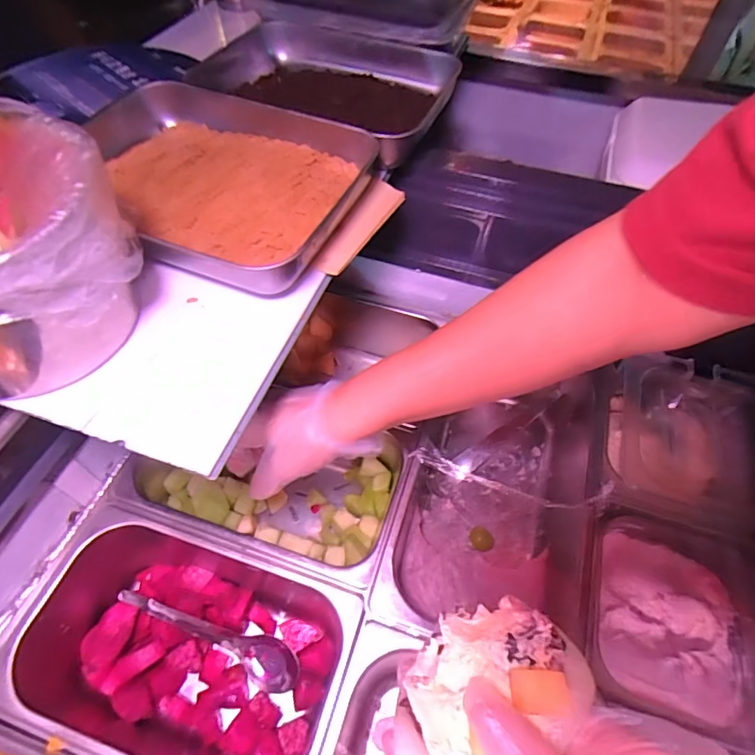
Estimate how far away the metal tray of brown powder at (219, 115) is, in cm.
38.5
